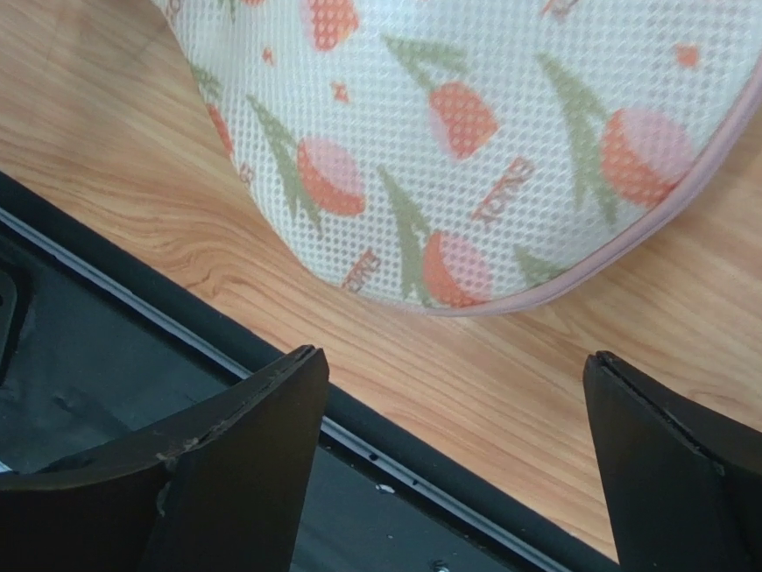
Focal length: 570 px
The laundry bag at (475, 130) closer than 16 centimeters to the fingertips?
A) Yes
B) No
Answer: A
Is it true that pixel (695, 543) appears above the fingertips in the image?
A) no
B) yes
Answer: A
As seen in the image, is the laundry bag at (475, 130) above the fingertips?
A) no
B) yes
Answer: B
